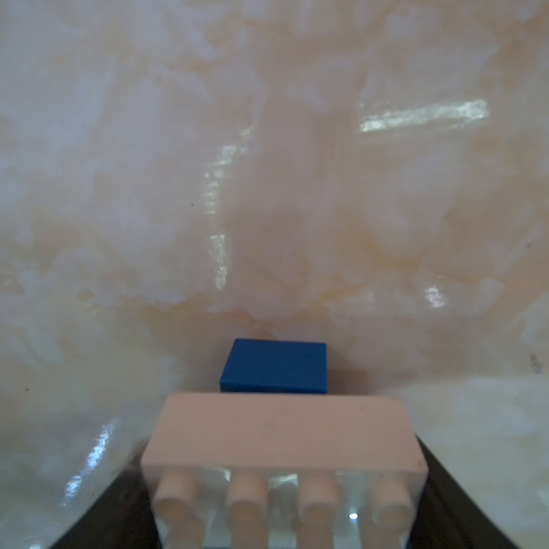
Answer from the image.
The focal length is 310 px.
need to line up on the blue lego brick, how much each way
(Unit: centimetres) A rough figure will do.
0 cm to the left, 2 cm up
Estimate how much forward motion is left before the fingertips draw even with the blue lego brick. (Unit: centimetres) A rough figure will do.
1 cm
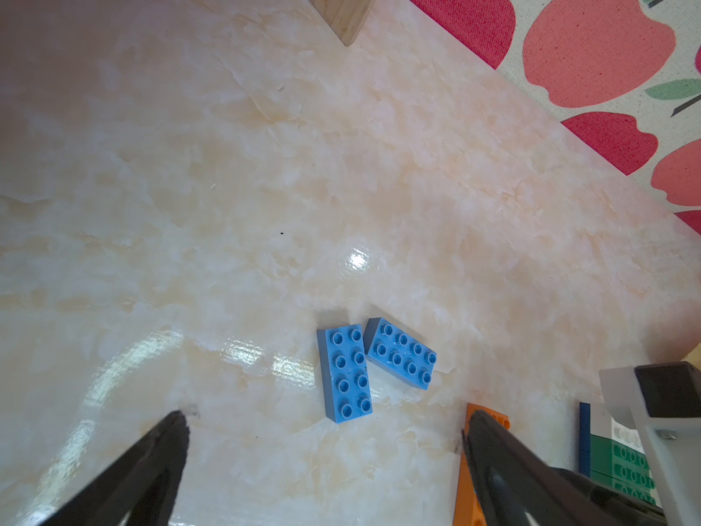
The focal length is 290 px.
need to line up on the orange brick at [468, 508], how much each way
(Unit: centimetres) A rough figure will do.
12 cm to the right, 20 cm down
Estimate how much forward motion is left before the fingertips draw even with the orange brick at [468, 508]. (Unit: centimetres) A rough figure will do.
7 cm
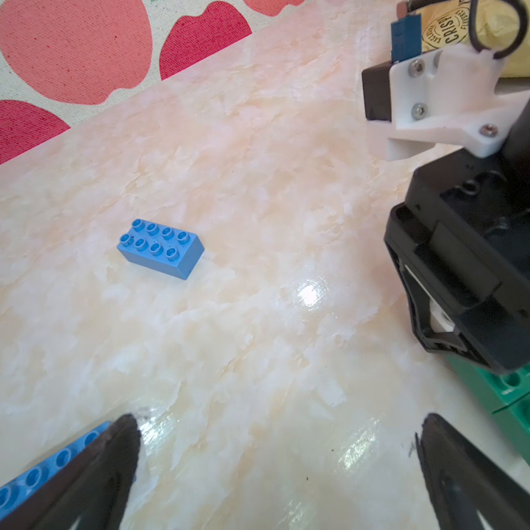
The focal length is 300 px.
Estimate how much forward motion is left before the fingertips draw even with the blue brick at [159, 247]. (Unit: centimetres) A rough figure will do.
15 cm
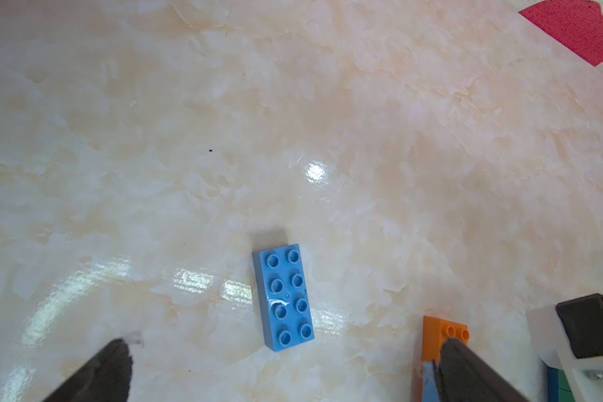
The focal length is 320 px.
Estimate how much forward motion is left before the fingertips draw even with the blue lego brick at [285, 307]. (Unit: centimetres) A rough figure will do.
10 cm
